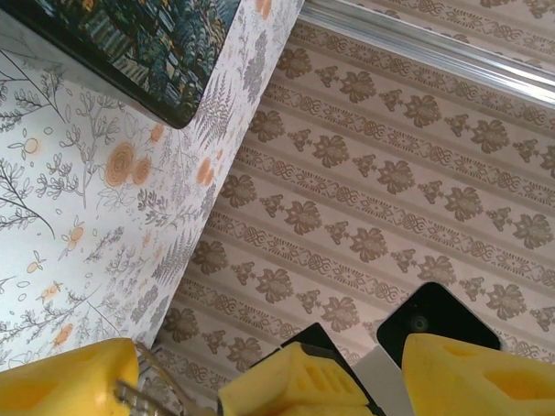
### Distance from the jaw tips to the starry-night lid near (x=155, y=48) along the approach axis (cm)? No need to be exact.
Something like 7 cm.

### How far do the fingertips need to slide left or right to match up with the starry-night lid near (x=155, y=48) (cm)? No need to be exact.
Roughly 4 cm to the left for the starry-night lid near (x=155, y=48).

